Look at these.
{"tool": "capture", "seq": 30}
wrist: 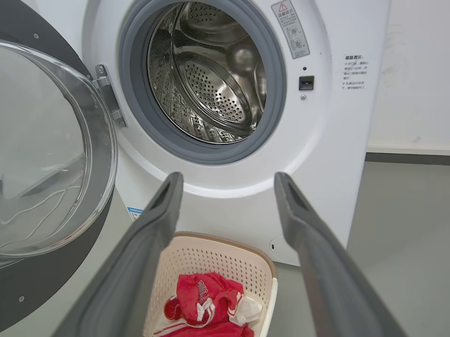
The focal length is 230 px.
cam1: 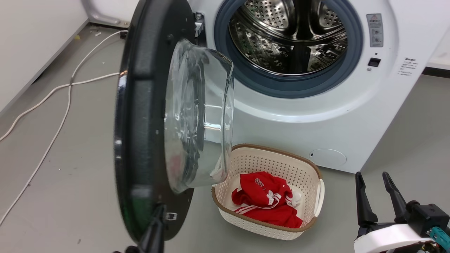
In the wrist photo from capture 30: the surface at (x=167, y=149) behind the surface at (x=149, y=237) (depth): 47.0 cm.
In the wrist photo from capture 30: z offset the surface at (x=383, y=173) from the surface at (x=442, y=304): 40.1 cm.
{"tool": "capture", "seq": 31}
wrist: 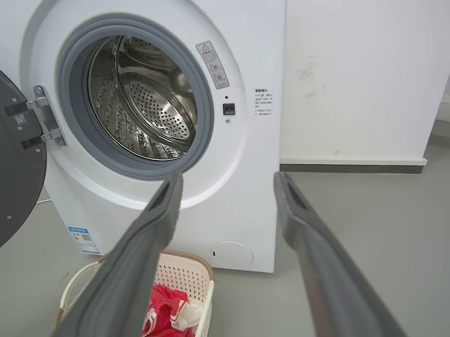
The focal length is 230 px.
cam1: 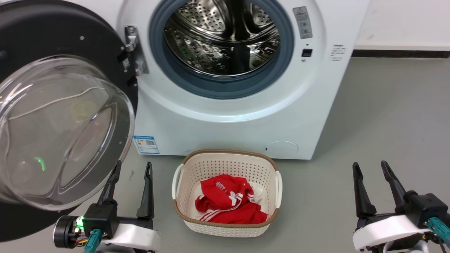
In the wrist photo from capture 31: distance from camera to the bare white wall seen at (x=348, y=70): 87.2 cm.
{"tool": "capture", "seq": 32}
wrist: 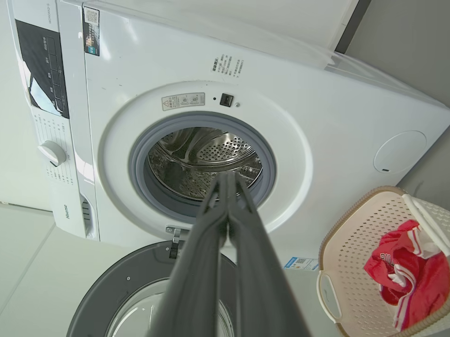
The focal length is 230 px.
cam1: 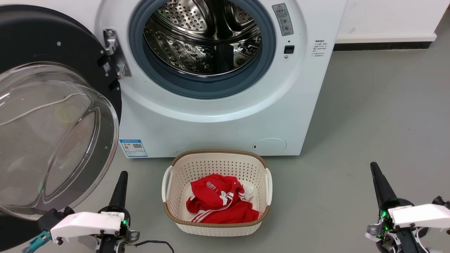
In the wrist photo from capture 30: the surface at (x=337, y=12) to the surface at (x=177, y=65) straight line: 62.8 cm.
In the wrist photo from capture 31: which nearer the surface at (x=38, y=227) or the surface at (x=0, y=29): The surface at (x=0, y=29).
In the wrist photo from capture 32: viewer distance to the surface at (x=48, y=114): 45.1 cm.
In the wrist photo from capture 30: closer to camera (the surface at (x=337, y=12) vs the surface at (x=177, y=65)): The surface at (x=337, y=12).
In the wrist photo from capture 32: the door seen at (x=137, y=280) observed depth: 56.9 cm.
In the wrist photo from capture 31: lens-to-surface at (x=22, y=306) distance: 62.4 cm.
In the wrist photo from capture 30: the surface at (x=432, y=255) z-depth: 59.2 cm.
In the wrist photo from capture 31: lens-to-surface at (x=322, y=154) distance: 105.5 cm.
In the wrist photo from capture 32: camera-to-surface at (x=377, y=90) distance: 40.6 cm.
